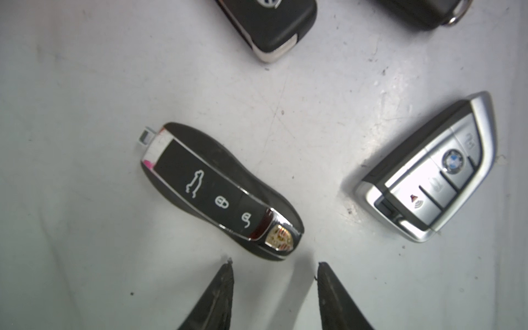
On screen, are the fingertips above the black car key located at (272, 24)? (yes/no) no
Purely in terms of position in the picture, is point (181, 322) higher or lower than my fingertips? lower
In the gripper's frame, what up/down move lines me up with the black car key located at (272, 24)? up: 102 mm
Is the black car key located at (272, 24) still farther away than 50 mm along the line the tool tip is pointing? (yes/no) no
